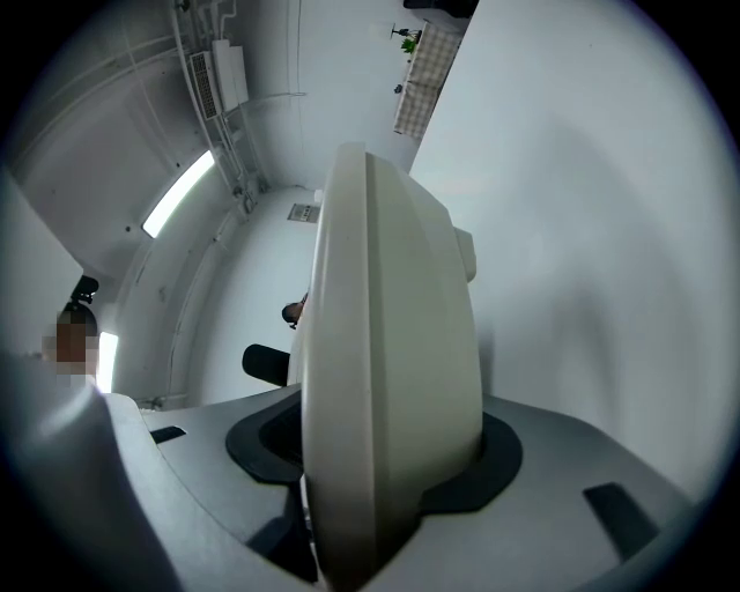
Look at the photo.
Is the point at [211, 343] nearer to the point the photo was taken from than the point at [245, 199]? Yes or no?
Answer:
yes
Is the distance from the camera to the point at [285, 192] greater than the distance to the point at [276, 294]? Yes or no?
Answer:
yes
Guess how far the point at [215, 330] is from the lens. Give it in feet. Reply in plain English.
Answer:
About 6.4 feet.
